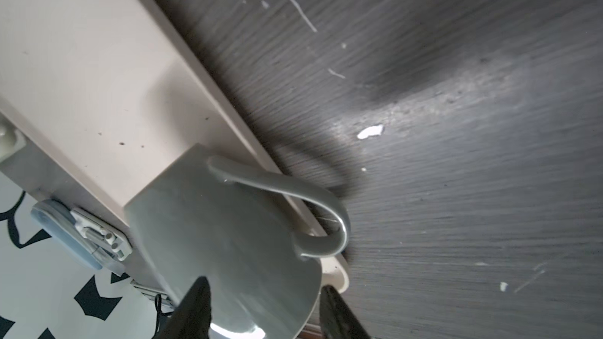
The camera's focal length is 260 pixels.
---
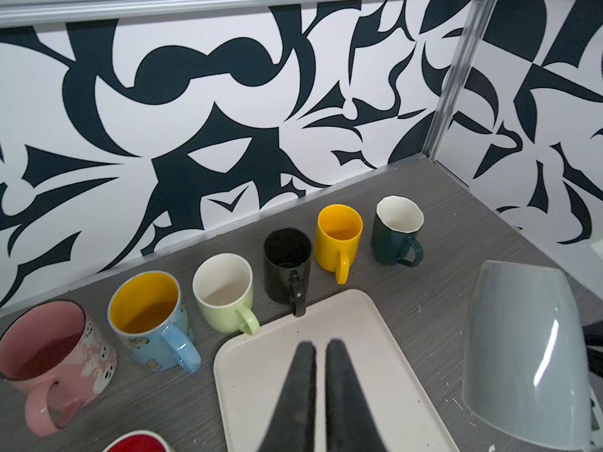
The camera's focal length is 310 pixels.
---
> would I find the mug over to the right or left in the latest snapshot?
Right.
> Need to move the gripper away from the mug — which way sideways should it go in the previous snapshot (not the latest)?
Right.
